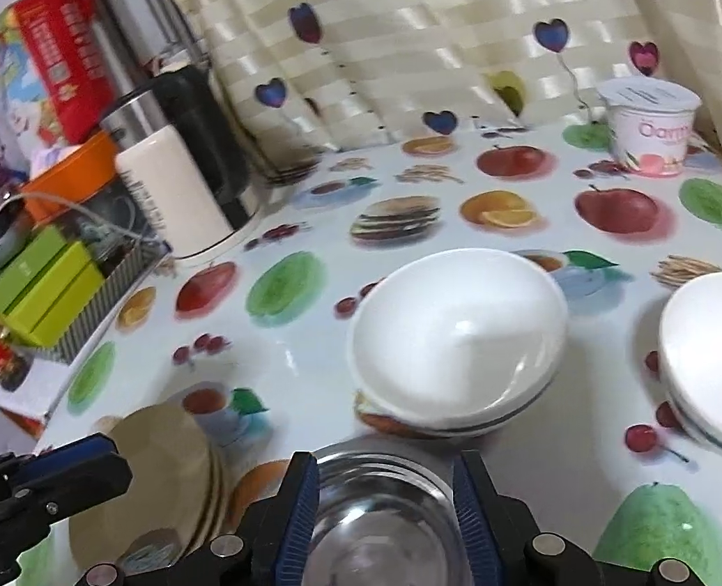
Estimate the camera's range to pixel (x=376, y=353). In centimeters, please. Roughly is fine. ~23 centimeters
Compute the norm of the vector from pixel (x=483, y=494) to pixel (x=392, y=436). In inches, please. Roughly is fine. ~7 inches
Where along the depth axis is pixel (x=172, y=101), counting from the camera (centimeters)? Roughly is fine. ~42 centimeters
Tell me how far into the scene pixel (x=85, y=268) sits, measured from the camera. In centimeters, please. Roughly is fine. ~55 centimeters
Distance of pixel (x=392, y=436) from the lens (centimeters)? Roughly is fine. ~25 centimeters
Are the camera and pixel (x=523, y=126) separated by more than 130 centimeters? no
